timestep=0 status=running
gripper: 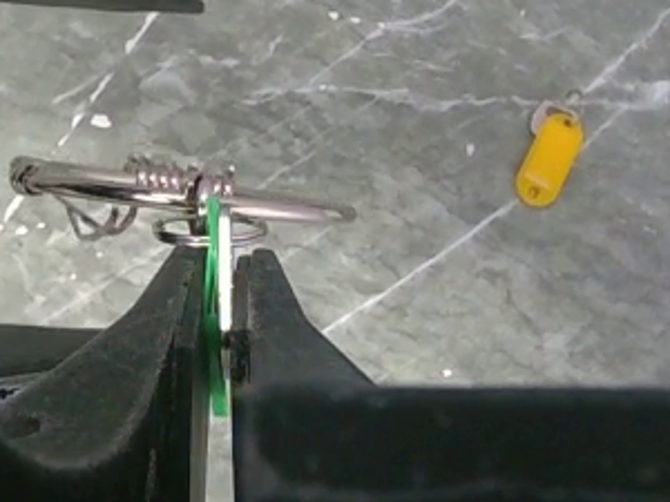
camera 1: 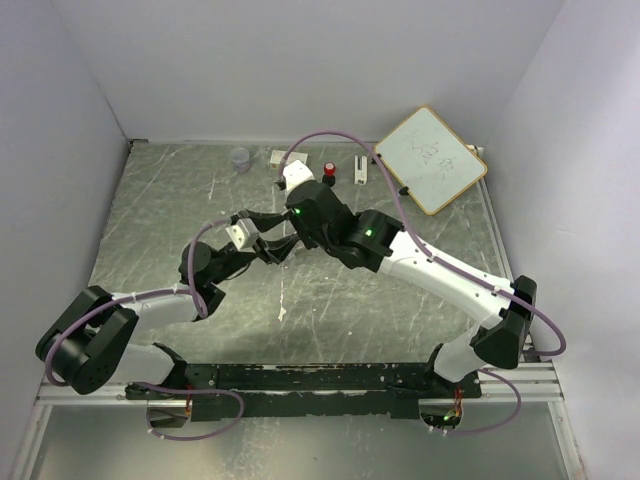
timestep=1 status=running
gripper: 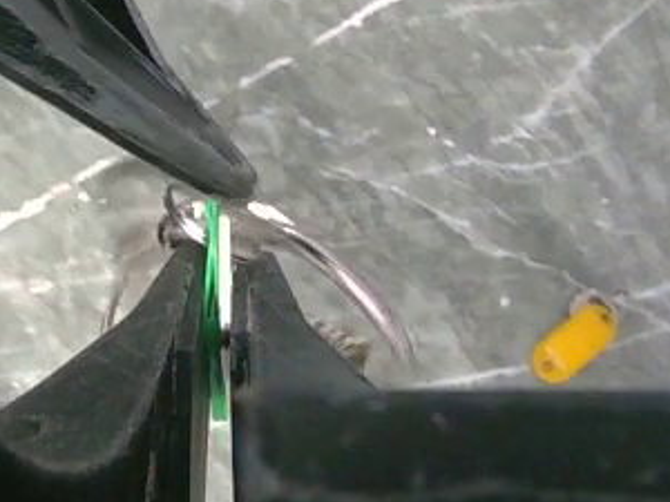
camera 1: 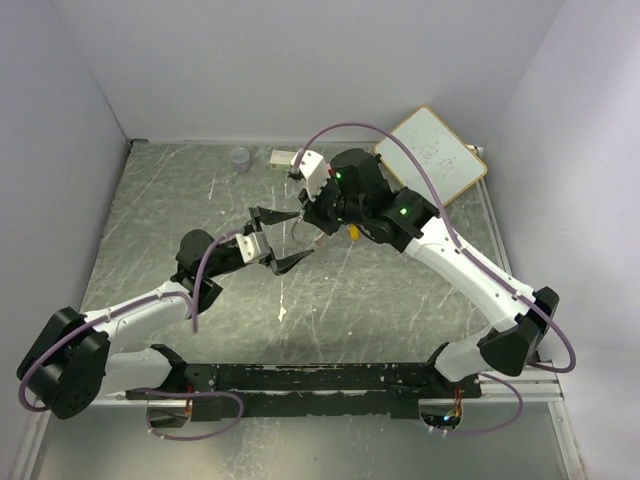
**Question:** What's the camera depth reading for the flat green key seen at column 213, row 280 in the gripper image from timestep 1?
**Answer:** 12.6cm

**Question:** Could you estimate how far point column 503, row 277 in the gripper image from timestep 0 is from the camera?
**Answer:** 44.0cm

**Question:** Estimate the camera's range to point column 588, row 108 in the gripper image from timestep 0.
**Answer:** 44.9cm

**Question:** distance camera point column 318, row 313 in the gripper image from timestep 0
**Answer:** 41.8cm

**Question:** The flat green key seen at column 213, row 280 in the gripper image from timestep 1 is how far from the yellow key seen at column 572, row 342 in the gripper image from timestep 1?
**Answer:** 35.9cm

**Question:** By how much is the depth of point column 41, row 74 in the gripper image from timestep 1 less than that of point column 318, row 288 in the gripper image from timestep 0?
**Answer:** 29.4cm

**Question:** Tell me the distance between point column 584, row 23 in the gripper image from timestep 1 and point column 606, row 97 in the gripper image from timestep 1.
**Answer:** 4.1cm

